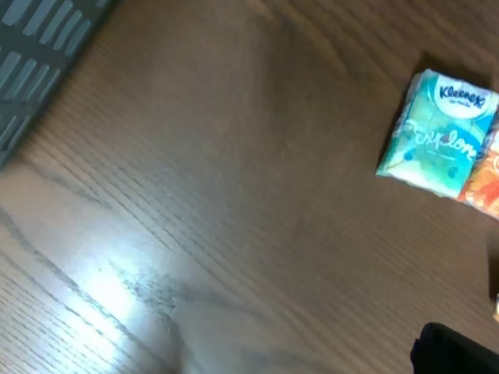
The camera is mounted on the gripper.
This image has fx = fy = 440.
Quick one: is the teal packet located at (x=451, y=108) under 3 inches wide? (yes/no)

Yes.

